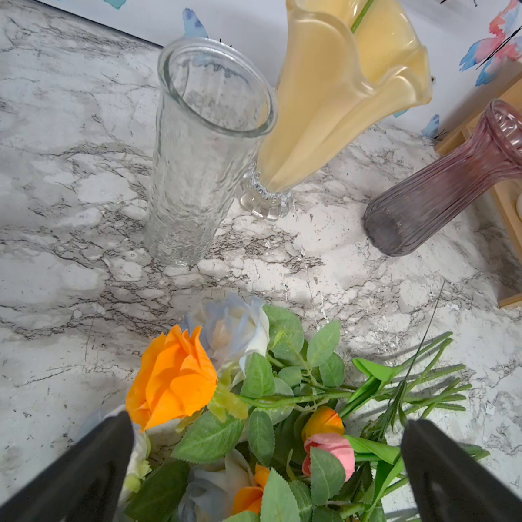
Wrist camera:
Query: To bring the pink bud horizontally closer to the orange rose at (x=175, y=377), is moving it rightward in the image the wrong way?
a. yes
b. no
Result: a
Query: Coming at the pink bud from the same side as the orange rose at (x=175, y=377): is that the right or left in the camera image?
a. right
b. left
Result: b
